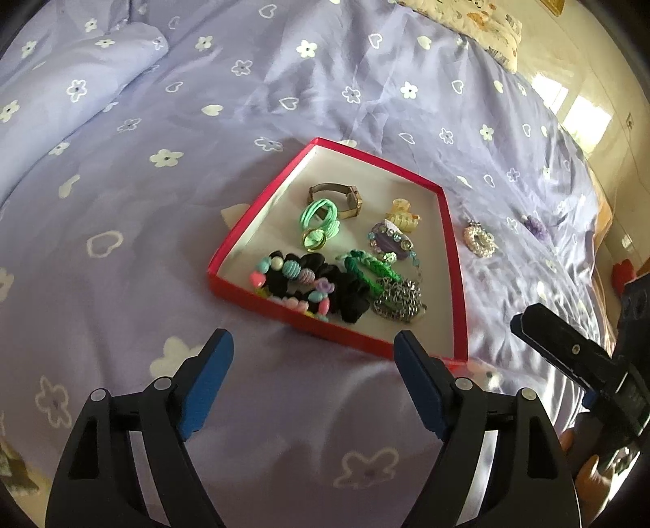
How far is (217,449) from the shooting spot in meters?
0.109

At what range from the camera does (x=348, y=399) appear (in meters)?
0.143

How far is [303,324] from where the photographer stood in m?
0.173

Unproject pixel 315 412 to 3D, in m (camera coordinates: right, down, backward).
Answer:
(0.001, 0.088, -0.135)

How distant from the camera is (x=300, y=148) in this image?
0.345 meters

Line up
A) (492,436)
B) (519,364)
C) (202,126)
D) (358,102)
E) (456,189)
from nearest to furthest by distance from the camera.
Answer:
(492,436), (519,364), (202,126), (456,189), (358,102)

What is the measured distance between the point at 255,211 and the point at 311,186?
10.2 centimetres

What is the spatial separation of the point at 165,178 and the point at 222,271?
0.150 metres

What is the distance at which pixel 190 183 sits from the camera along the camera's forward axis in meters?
0.242

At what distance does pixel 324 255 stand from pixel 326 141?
0.213 metres

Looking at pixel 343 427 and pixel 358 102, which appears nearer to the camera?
pixel 343 427

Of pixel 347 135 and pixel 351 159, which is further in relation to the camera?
pixel 347 135

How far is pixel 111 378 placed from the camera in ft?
0.365

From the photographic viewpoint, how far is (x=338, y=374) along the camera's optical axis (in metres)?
0.154

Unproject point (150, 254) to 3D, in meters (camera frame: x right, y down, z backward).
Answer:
(-0.138, -0.012, -0.180)

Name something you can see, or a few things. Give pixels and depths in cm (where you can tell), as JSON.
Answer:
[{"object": "mint hair tie", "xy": [321, 217]}, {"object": "silver chain", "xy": [400, 301]}, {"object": "green braid", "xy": [368, 264], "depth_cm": 23.2}, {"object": "black scrunchie", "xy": [349, 293], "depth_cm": 18.9}, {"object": "pearl scrunchie", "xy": [479, 242], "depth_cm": 32.9}, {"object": "watch", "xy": [345, 199], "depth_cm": 29.9}]

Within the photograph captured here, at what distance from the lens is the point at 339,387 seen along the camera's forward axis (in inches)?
5.78

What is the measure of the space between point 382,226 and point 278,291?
14.0cm
